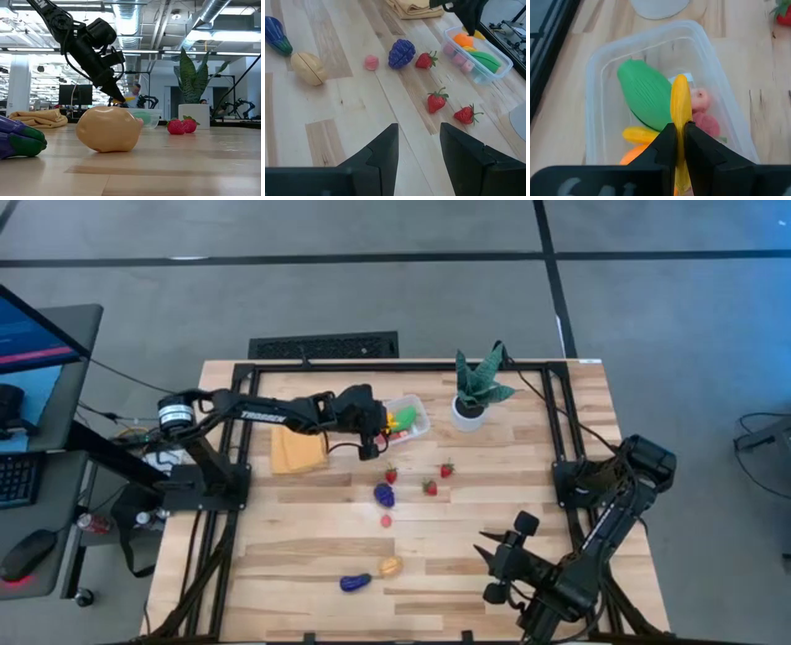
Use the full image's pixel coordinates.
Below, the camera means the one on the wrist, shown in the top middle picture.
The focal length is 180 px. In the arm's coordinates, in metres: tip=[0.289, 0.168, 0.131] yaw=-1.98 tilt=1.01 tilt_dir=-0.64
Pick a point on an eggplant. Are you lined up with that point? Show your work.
Eggplant: pixel (273, 33)
Where the gripper would land if it went straight down: (370, 178)
Offset right in the image ≈ -0.183 m
Offset up in the image ≈ 0.200 m
Image right, in the arm's axes = (cos(yaw), sin(yaw)) = (cos(-1.98), sin(-1.98)) = (-0.398, -0.917)
Image up, in the arm's axes = (-sin(yaw), cos(yaw)) = (0.917, -0.398)
Move = offset right * image right + offset up * image up = -0.183 * (-0.398, -0.917) + 0.200 * (0.917, -0.398) = (0.256, 0.088) m
Goal = tip + move = (0.289, 0.168) + (0.256, 0.088) = (0.545, 0.256) m
Length of the move = sqrt(0.256^2 + 0.088^2) = 0.271 m
Lined up (within 0.02 m)? 0.271 >= 0.02, so no
